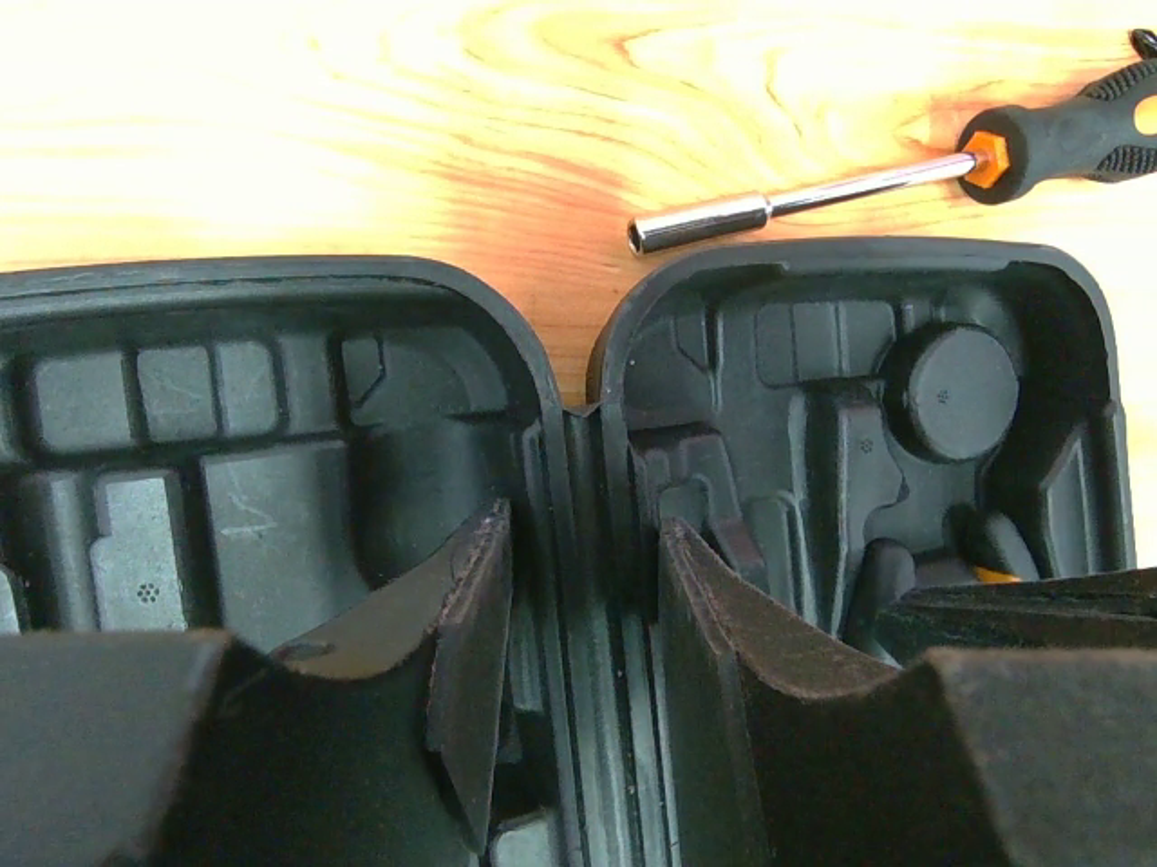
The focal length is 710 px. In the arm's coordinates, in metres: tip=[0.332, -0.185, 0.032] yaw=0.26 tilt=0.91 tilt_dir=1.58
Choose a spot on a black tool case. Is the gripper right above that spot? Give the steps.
Black tool case: at (387, 542)
Spot straight below the gripper: (586, 527)
Error right in the picture ≈ -0.040 m
Error up in the picture ≈ -0.004 m
Picture right, in the arm's axes = (cos(yaw), sin(yaw)) = (cos(0.26), sin(0.26)) = (0.966, 0.257)
Picture up, in the arm's axes = (-sin(yaw), cos(yaw)) = (-0.257, 0.966)
Move = error right × picture right + error up × picture up = -0.040 × (0.966, 0.257) + (-0.004) × (-0.257, 0.966) = (-0.038, -0.014) m
Goal = tip + move = (0.332, -0.185) + (-0.038, -0.014) = (0.294, -0.199) m
Distance to move = √((-0.038)² + (-0.014)²) = 0.040 m
Lined up (within 0.02 m)? 0.040 ≥ 0.02, so no
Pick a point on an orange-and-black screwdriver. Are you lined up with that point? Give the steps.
Orange-and-black screwdriver: at (1098, 136)
Spot straight below the gripper: (586, 527)
Error right in the picture ≈ 0.141 m
Error up in the picture ≈ 0.102 m
Picture right, in the arm's axes = (cos(yaw), sin(yaw)) = (cos(0.26), sin(0.26)) = (0.966, 0.257)
Picture up, in the arm's axes = (-sin(yaw), cos(yaw)) = (-0.257, 0.966)
Move = error right × picture right + error up × picture up = 0.141 × (0.966, 0.257) + 0.102 × (-0.257, 0.966) = (0.110, 0.135) m
Goal = tip + move = (0.332, -0.185) + (0.110, 0.135) = (0.442, -0.050) m
Distance to move = √(0.110² + 0.135²) = 0.174 m
Lined up (within 0.02 m)? 0.174 ≥ 0.02, so no
